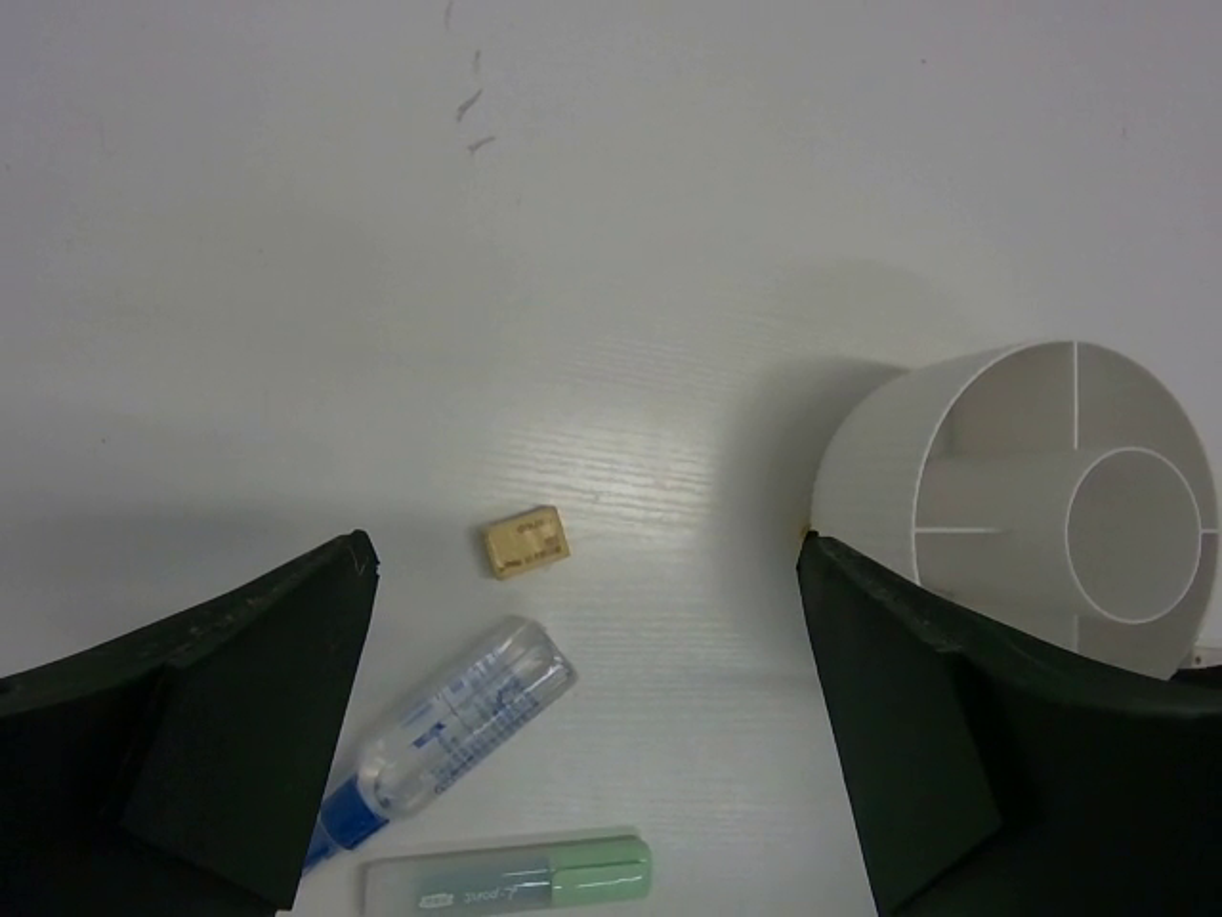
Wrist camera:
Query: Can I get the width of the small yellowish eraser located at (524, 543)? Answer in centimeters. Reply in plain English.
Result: Around 3.1 cm across.
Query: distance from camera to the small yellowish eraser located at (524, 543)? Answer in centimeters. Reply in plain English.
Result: The depth is 30.9 cm.
